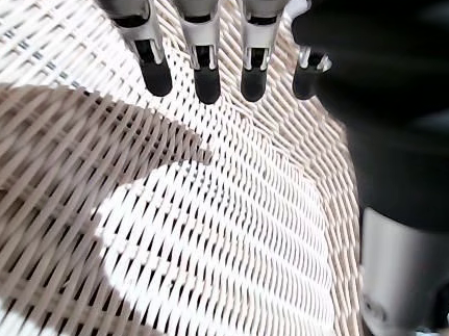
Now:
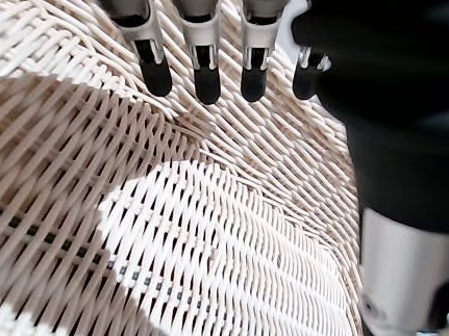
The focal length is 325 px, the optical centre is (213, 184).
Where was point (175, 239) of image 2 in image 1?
[176, 127]
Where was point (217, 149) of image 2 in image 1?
hidden
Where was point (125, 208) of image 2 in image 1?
[138, 94]
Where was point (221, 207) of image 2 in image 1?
[216, 120]
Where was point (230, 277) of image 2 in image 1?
[220, 169]
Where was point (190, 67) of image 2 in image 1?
hidden
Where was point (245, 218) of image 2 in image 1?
[236, 135]
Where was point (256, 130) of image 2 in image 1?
hidden
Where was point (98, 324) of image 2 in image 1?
[117, 157]
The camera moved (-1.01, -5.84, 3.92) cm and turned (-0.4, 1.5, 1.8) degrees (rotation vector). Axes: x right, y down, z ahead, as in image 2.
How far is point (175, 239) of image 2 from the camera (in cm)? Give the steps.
In image 1: (176, 127)
Lens distortion: small
Without the rotation = (176, 127) rotated by (0.4, -1.5, -1.8) degrees = (165, 126)
Shift in y = 126 - 239 = -113 px
Pixels from centre = 126 - 184 = -58 px
Depth = (focal length * move down - pixels from centre * move ahead) / shift = (325 * (-5.84) - (-58) * 3.92) / (-113) = (-1898 - (-227.36)) / (-113) = -1670.64 / (-113) = 14.8 cm
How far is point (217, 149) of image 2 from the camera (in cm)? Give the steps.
In image 1: hidden, so can't triangulate
Estimated depth ~ 19.7 cm
